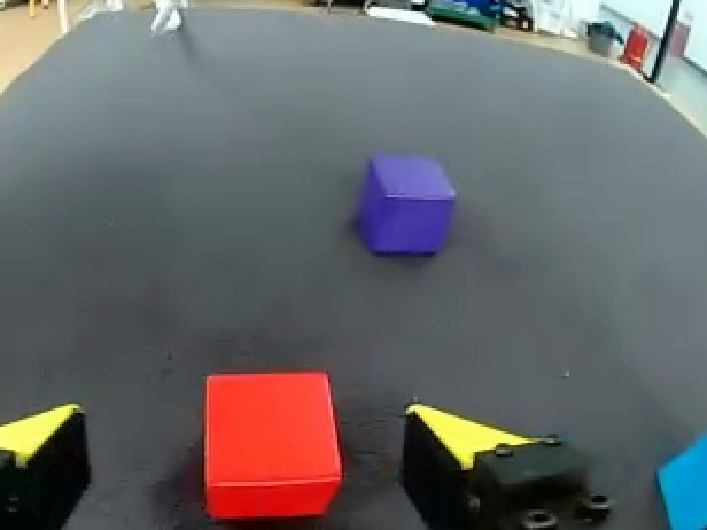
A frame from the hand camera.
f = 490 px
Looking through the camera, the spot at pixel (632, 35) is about 359.0 centimetres away.
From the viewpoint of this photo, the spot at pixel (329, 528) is 11.7 centimetres away.
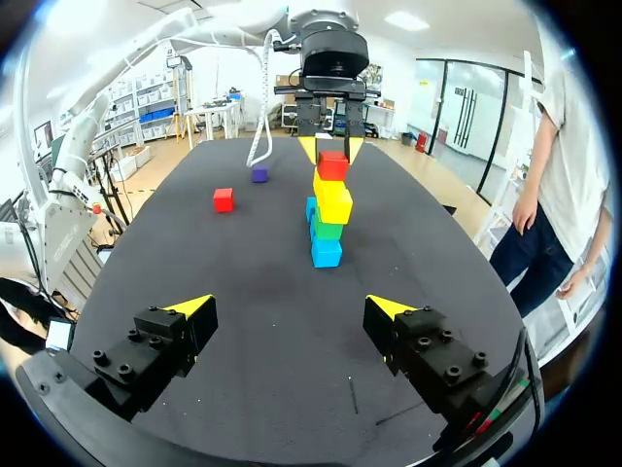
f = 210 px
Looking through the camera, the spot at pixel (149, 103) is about 291.3 centimetres away.
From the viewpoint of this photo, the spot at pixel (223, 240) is 28.1 centimetres away.
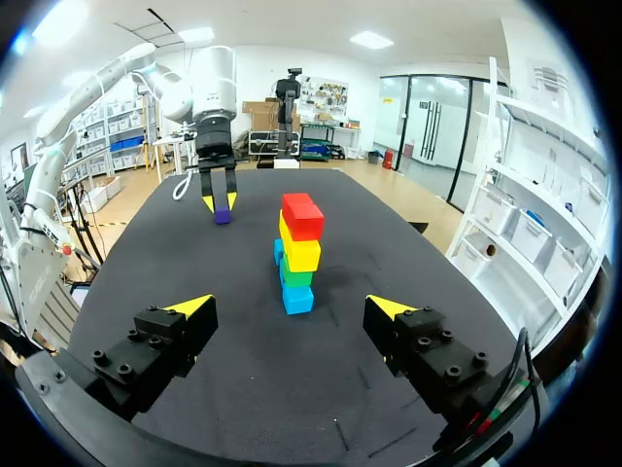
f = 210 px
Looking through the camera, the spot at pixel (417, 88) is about 298.7 centimetres away.
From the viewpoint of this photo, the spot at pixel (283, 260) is 25.9 centimetres away.
